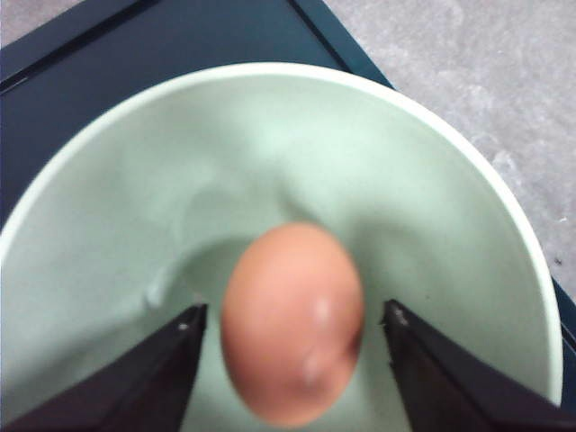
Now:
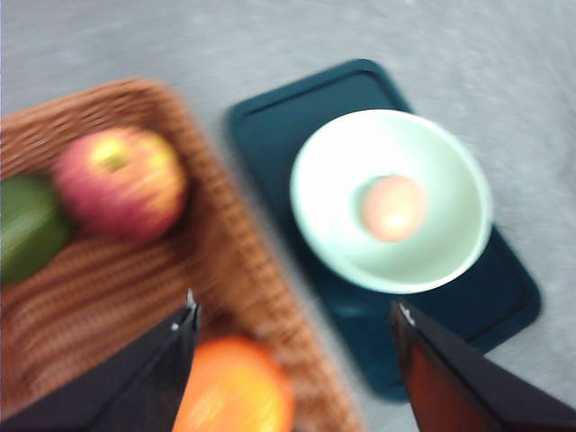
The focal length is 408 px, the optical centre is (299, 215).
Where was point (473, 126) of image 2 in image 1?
[479, 41]
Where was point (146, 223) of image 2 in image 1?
out of view
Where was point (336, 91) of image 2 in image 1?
[166, 12]
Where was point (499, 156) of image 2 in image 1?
[540, 100]
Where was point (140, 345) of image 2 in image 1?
on the gripper
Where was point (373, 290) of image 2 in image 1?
out of view
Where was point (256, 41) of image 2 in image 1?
out of view
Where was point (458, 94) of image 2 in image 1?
out of view
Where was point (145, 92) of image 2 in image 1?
out of view
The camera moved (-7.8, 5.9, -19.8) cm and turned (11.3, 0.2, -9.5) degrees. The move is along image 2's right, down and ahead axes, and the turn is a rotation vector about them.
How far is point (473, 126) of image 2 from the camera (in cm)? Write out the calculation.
In image 1: (479, 41)
Lens distortion: small
Corrected for the turn = (479, 41) rotated by (-11.3, -0.2, 9.5) degrees = (486, 159)
Disparity in y = 159 - 126 = 33 px
Pixels from centre = 159 - 215 = -56 px
Depth = (focal length · move down - pixels from centre · move ahead) / disparity = (408 · 5.9 - (-56) · (-19.8)) / 33 = (2407.2 - 1108.8) / 33 = 1298.4 / 33 = 39.3 cm
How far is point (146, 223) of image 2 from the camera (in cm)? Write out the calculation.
In image 1: out of view, so can't triangulate
Depth by eye ≈ 25.8 cm
